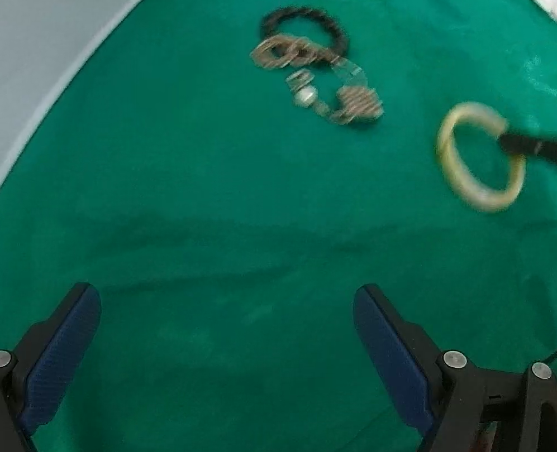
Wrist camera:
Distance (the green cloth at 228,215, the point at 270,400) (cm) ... 9.8
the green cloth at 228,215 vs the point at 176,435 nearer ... point at 176,435
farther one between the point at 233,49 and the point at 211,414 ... point at 233,49
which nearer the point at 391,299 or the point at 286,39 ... point at 391,299
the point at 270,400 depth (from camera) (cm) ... 15.0
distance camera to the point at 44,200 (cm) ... 15.6
